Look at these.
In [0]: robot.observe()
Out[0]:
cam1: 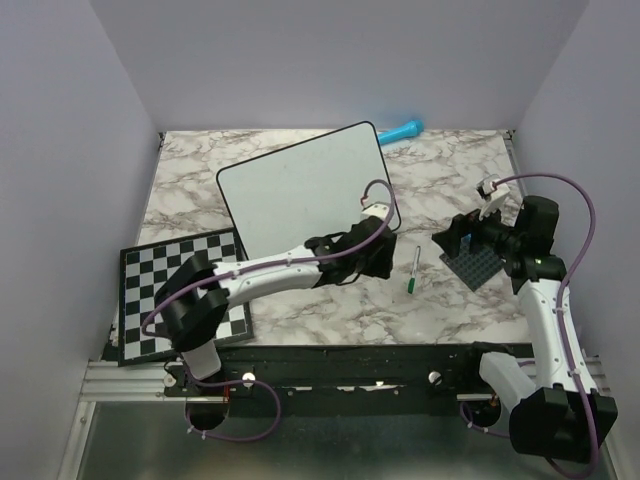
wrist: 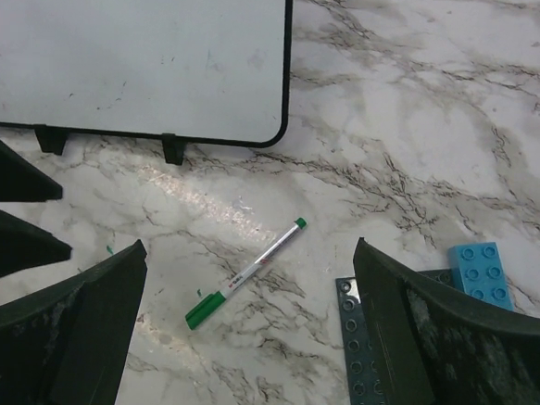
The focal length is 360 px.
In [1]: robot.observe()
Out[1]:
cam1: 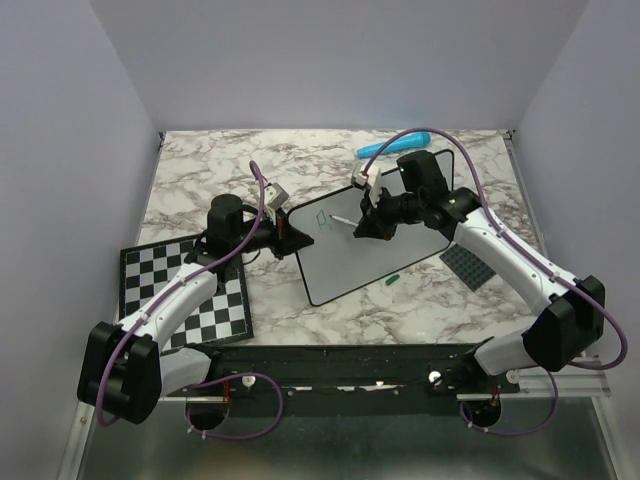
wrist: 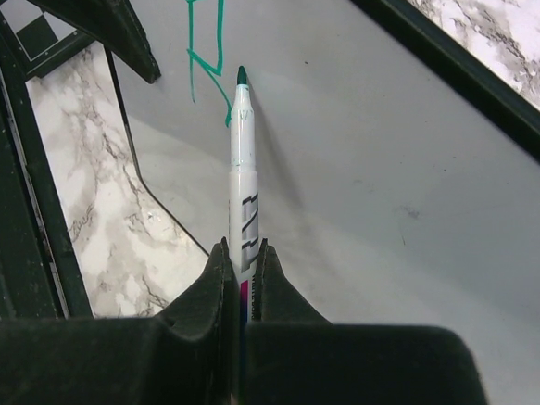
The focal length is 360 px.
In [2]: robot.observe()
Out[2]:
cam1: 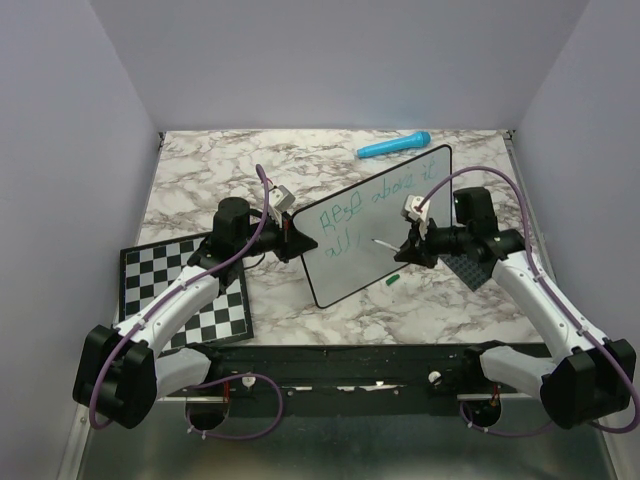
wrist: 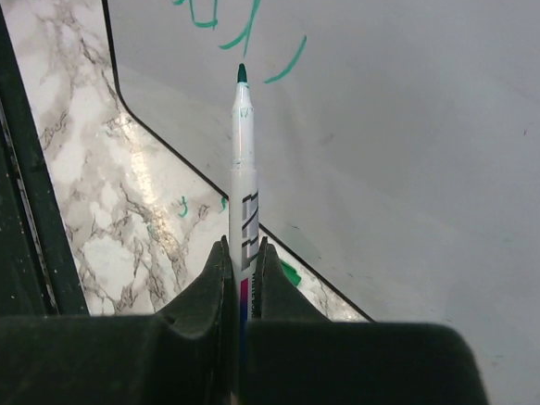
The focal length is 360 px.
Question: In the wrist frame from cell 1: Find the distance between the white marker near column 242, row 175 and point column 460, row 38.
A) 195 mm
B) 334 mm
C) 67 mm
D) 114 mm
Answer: B

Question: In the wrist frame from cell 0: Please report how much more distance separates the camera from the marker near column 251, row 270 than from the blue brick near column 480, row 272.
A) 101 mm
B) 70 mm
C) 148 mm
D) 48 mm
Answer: D

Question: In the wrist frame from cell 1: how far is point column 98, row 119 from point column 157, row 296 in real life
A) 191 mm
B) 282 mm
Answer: A

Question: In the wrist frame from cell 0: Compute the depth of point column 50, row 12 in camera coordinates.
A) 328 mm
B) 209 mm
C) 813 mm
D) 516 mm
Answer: A

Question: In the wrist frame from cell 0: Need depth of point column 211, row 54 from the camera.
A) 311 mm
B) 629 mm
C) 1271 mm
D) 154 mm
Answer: A

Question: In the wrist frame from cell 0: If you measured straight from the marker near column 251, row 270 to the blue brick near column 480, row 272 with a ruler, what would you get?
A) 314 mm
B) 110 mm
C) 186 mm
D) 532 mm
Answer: C

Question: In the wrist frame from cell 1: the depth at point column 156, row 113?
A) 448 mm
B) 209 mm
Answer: B

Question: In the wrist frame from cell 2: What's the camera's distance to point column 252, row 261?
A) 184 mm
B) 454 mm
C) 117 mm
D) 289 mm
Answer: C

